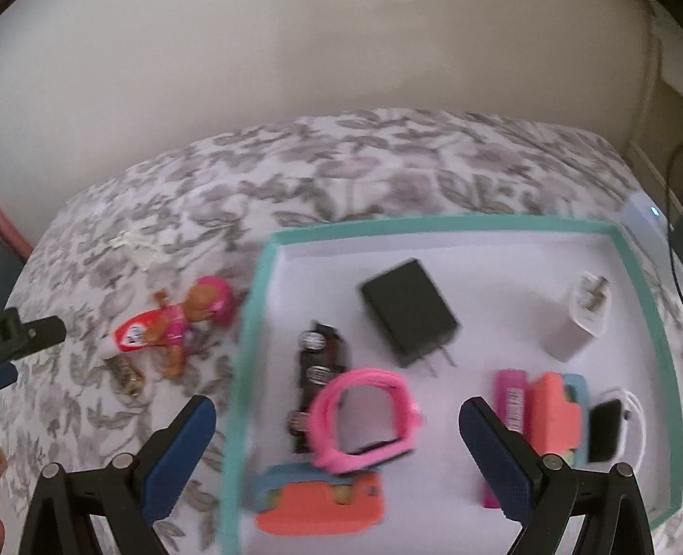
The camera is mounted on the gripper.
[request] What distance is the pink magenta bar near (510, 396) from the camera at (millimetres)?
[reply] 135 mm
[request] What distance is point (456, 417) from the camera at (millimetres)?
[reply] 145 mm
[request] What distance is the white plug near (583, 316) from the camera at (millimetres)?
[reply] 122 mm
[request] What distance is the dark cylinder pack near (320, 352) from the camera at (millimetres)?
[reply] 152 mm
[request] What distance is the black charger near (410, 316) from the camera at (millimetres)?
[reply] 158 mm
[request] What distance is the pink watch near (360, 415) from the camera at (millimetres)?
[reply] 156 mm
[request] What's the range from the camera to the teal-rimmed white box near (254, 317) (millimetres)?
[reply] 180 mm
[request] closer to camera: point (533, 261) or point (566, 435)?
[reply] Point (566, 435)
